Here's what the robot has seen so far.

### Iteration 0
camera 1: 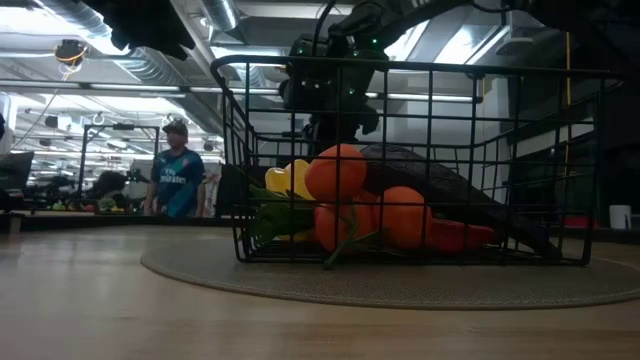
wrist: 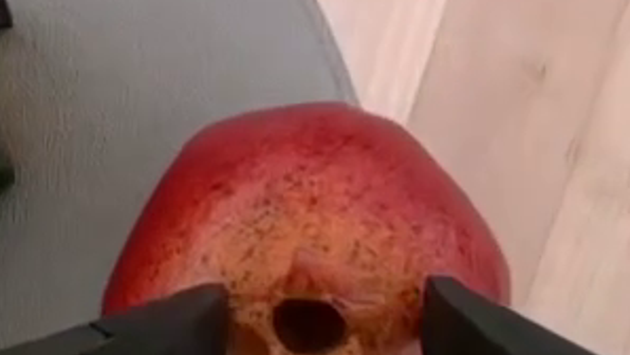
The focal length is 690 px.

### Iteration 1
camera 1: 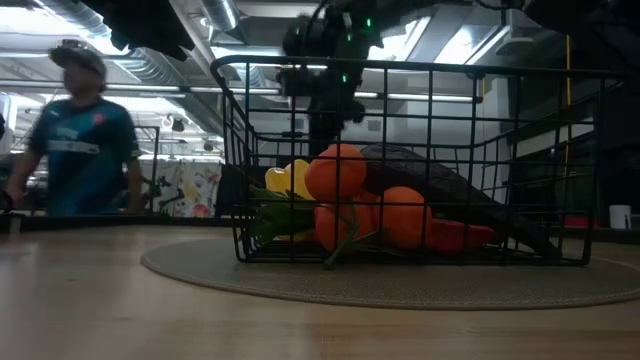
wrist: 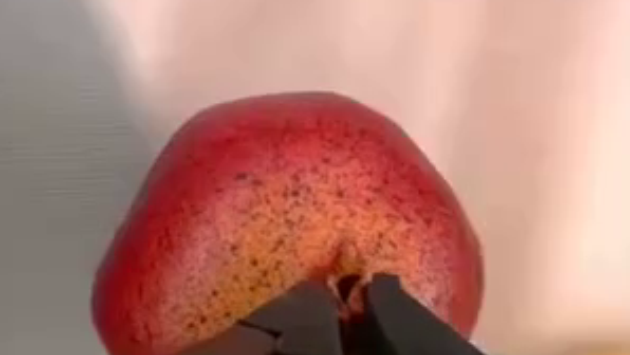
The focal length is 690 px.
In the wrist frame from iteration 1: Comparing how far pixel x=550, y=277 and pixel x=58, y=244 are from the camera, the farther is pixel x=550, y=277.
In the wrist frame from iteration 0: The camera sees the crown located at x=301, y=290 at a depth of 106 millimeters.
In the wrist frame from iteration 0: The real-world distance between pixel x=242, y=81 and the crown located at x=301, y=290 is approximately 77 millimeters.
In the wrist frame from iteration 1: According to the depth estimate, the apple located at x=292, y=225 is 111 millimeters from the camera.
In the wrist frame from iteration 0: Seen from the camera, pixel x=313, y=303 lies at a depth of 110 millimeters.
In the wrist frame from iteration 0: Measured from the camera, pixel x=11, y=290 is 161 millimeters away.
